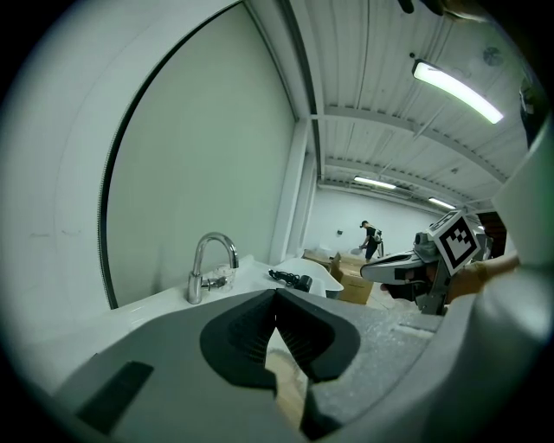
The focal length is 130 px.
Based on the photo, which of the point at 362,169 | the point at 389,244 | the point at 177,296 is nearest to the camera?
the point at 177,296

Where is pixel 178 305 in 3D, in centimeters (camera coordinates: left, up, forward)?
(29.9, -25.5, 30.7)

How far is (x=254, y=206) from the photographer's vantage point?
1.053 meters

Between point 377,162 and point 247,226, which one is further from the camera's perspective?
point 377,162

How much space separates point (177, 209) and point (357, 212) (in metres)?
4.576

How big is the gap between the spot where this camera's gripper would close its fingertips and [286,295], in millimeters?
17

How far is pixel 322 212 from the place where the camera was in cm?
417.2

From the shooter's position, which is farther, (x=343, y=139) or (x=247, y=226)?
(x=343, y=139)

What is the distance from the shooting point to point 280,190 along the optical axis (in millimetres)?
1593

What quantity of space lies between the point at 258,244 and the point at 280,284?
2.149 ft

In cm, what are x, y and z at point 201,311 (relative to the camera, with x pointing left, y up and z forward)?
(4.4, -5.2, 6.2)

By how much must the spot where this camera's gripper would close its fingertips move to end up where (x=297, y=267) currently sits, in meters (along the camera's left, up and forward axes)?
(-0.266, -0.526, 1.527)

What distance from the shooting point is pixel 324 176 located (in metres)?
3.936

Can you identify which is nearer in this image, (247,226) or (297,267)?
(247,226)

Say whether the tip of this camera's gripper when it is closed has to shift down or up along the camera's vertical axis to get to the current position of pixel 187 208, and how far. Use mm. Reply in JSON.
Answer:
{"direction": "up", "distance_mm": 117}

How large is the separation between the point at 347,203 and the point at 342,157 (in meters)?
1.643

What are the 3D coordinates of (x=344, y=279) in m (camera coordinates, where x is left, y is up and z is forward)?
(-1.050, -0.865, 1.805)

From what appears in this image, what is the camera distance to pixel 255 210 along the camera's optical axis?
3.532ft

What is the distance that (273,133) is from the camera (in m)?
1.071

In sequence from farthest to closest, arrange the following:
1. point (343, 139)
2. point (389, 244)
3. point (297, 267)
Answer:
1. point (389, 244)
2. point (343, 139)
3. point (297, 267)

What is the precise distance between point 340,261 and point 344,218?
219.9 centimetres

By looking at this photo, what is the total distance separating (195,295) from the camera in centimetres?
34.7

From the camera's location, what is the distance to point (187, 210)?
48.9 centimetres

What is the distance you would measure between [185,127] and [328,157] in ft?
11.277

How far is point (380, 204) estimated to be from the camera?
11.875 feet

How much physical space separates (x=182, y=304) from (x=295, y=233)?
93.76 inches

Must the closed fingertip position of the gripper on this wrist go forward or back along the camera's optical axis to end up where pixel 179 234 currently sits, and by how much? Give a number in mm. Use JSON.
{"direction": "forward", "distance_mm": 359}
